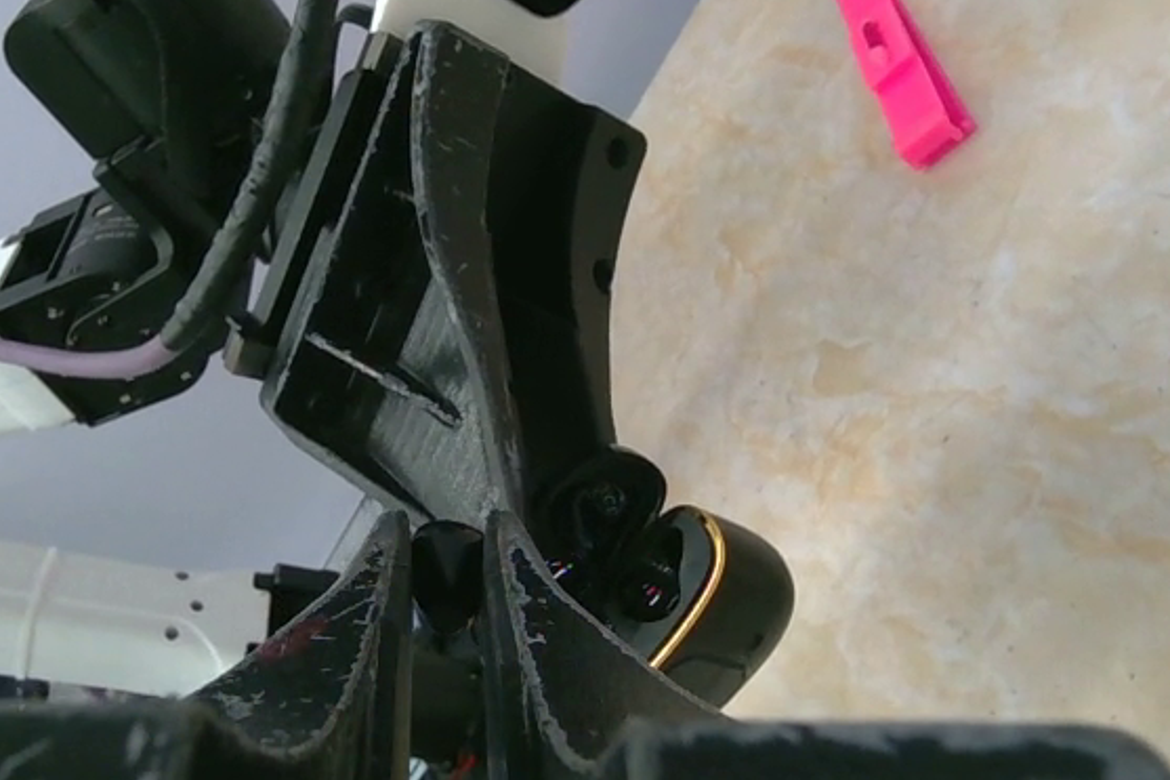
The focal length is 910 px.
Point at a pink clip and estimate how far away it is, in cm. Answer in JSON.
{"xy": [933, 127], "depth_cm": 39.3}
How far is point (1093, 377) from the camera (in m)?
0.311
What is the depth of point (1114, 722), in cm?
26.8
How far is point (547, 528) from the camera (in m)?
0.181
